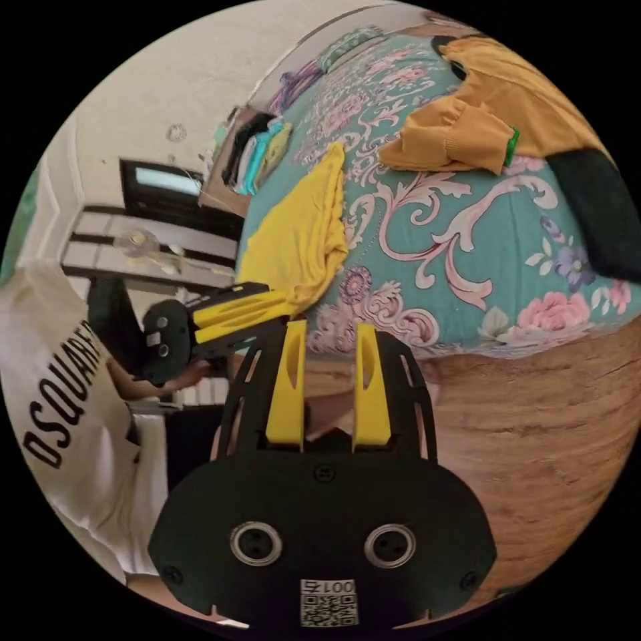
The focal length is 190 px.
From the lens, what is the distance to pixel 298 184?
1.439 feet

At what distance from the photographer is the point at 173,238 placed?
2.300 meters

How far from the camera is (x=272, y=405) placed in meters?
0.069

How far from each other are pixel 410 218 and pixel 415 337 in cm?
14.8

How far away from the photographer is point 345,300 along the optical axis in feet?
0.872

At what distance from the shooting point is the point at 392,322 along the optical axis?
212 mm

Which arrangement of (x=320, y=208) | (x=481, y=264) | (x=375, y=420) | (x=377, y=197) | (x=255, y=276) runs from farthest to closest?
(x=255, y=276) > (x=320, y=208) > (x=377, y=197) > (x=481, y=264) > (x=375, y=420)

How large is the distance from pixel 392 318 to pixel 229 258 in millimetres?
3477

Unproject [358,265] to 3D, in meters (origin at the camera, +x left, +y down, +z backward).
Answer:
(-0.053, -0.088, -0.254)

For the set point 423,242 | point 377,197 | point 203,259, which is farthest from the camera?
point 203,259

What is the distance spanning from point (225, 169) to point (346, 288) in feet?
2.927

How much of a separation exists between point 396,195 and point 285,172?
1.931 ft

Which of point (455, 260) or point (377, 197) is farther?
point (377, 197)

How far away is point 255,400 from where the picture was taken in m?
0.071

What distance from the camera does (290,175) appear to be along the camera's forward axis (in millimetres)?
519

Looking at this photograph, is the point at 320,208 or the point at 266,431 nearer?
the point at 266,431

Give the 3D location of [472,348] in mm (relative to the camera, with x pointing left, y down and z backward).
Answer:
(-168, 22, -167)

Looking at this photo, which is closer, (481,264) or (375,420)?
(375,420)

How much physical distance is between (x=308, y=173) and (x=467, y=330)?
0.543 metres

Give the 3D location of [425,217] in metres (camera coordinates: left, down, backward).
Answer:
(-0.126, -0.132, -0.181)

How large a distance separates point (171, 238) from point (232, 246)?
111.8 cm

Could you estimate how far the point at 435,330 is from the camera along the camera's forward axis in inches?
6.89

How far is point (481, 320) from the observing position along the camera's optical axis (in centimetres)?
13.8
